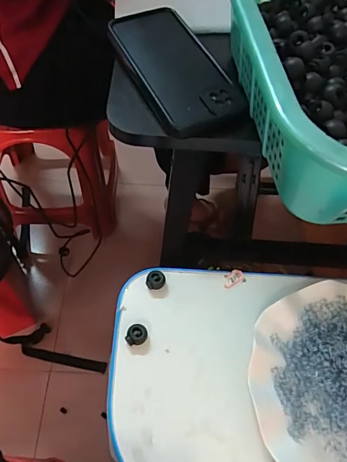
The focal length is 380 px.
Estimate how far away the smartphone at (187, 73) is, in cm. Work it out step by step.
Opposite edges: (133, 14), (211, 131)
Actual size across the view ≈ 13.6 cm
Size in the image = √((211 - 133)² + (131 - 14)²) = 141 px
Distance from the camera = focal length × actual size / size in the image = 380 × 13.6 / 141 = 36.7 cm
